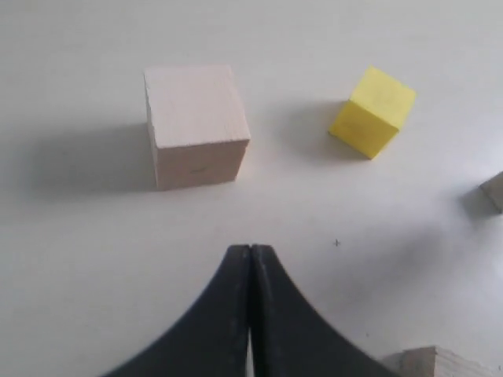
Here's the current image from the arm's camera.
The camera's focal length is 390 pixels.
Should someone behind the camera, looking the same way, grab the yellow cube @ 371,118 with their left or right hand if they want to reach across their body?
left
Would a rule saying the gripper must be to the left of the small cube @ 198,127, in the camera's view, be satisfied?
no
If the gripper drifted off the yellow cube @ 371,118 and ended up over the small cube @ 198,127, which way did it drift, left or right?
left
